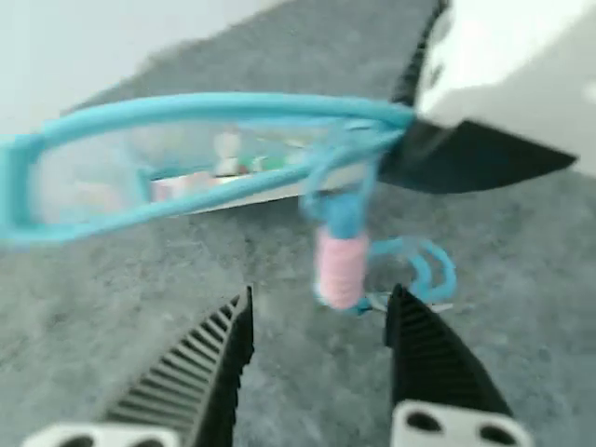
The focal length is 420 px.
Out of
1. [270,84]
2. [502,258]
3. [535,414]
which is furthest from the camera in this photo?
[270,84]

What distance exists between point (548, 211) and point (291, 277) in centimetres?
15.5

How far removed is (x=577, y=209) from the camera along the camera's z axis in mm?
242

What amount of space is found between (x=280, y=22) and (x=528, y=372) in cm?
36.8

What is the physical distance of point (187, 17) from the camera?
0.414 m

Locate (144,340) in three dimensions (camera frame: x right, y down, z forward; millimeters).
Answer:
(-92, 71, 256)

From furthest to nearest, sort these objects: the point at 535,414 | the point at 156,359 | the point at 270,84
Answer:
1. the point at 270,84
2. the point at 535,414
3. the point at 156,359

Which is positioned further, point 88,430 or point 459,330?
point 459,330

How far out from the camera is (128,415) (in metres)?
0.078

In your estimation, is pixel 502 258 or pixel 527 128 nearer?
pixel 527 128

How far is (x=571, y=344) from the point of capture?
20.5cm

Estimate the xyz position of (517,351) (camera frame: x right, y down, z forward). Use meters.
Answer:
(0.109, 0.063, 0.208)

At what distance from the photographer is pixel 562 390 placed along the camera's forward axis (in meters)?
0.195

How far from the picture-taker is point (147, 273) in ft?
0.930

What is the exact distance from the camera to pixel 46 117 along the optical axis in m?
0.416

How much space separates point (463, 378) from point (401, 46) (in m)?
0.333

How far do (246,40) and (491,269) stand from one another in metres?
0.315

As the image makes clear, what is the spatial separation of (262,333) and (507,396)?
5.04 inches

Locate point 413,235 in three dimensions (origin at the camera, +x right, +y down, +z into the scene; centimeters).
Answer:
(7.1, 0.7, 25.6)

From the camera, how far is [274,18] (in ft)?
1.391

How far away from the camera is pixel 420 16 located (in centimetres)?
37.2

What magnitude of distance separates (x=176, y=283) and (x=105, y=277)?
55mm
